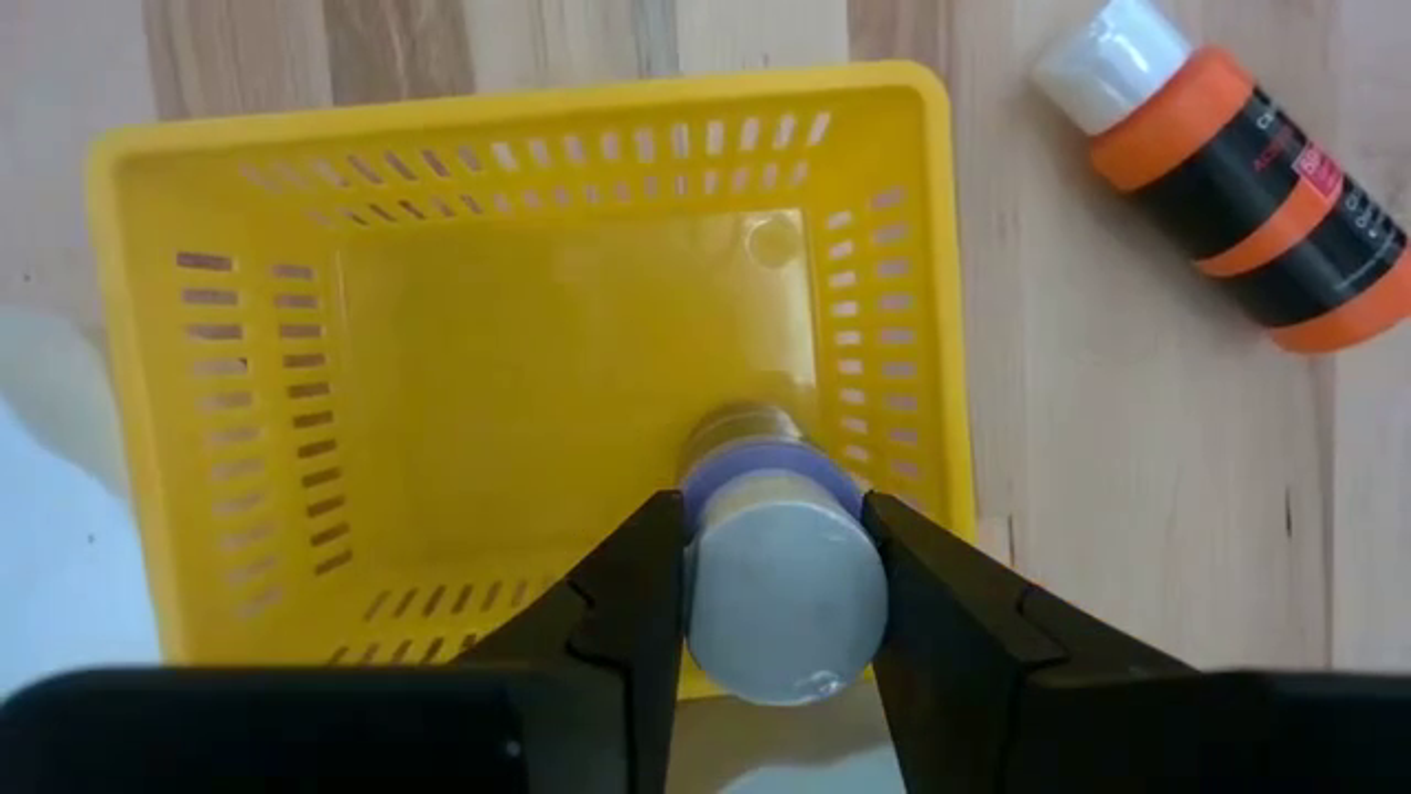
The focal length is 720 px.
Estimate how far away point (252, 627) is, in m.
0.147
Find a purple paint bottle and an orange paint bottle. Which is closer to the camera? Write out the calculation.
Purple paint bottle: at (768, 578), depth ≈ 8.9 cm
Orange paint bottle: at (1235, 177), depth ≈ 15.9 cm
Depths: 8.9 < 15.9
Closer to the camera: purple paint bottle
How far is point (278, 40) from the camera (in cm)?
17.7
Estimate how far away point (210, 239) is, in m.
0.143
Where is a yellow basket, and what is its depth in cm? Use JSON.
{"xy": [265, 376], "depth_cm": 15.8}
